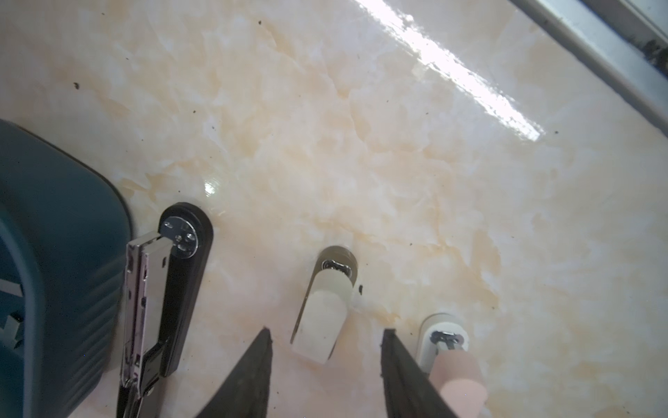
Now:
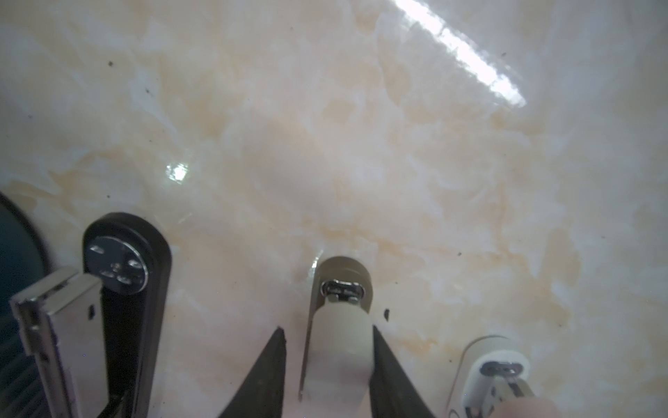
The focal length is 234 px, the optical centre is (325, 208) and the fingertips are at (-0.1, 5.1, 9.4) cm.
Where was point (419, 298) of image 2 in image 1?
[384, 278]
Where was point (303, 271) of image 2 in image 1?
[301, 251]
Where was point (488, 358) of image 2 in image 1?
[435, 329]
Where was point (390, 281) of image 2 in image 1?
[363, 262]
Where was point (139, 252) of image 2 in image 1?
[195, 229]
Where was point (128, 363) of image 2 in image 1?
[174, 316]
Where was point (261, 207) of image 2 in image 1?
[275, 203]
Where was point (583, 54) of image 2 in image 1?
[477, 114]
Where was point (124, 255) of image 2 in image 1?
[185, 230]
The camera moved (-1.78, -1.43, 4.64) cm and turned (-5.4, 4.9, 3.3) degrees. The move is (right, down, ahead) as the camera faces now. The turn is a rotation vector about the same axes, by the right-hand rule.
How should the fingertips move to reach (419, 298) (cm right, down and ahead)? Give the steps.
Match in image 1: (384, 278)
Lens distortion: small
With the camera's turn undone = (384, 278) rotated by (5.4, -4.9, -3.3) degrees = (365, 251)
Shift in x = 365 - 419 = -54 px
Pixels from centre = 365 - 325 = 40 px
Depth = (focal length * move right - pixels from centre * move ahead) / shift = (234 * (-1.78) - 40 * 4.64) / (-54) = (-416.52 - 185.6) / (-54) = -602.12 / (-54) = 11.2 cm
Right of the camera ~ 4.5 cm
Down from the camera ~ 4.0 cm
From the fingertips = (right, down, depth) - fingertips = (4.5, 4.0, 11.2) - (-0.1, 5.1, 9.4) = (4.6, -1.1, 1.8) cm
Would the fingertips close on that exact spot? no
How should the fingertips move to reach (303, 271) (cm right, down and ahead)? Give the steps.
Match in image 1: (301, 251)
Lens distortion: small
With the camera's turn undone = (301, 251) rotated by (5.4, -4.9, -3.3) degrees = (283, 231)
Shift in y = 231 - 271 = -40 px
Pixels from centre = 231 - 208 = 23 px
Depth = (focal length * move down - pixels from centre * move ahead) / shift = (234 * (-1.43) - 23 * 4.64) / (-40) = (-334.62 - 106.72) / (-40) = -441.34 / (-40) = 11.0 cm
Right of the camera ~ -1.0 cm
Down from the camera ~ 2.8 cm
From the fingertips = (right, down, depth) - fingertips = (-1.0, 2.8, 11.0) - (-0.1, 5.1, 9.4) = (-0.9, -2.3, 1.6) cm
Would the fingertips close on that exact spot? no
